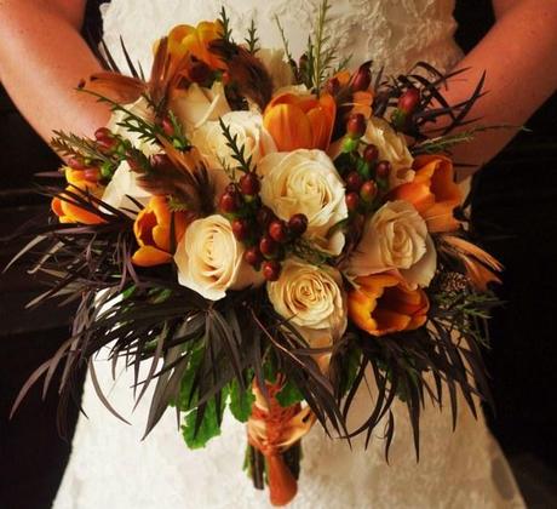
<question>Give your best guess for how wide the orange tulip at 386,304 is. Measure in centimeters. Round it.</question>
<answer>6</answer>
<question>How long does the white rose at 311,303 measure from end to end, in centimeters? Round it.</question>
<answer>7</answer>
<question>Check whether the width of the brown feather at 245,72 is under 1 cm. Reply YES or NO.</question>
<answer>NO</answer>
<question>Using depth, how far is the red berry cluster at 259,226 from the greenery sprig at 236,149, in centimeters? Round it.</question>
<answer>6</answer>
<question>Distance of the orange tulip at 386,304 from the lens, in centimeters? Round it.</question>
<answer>75</answer>
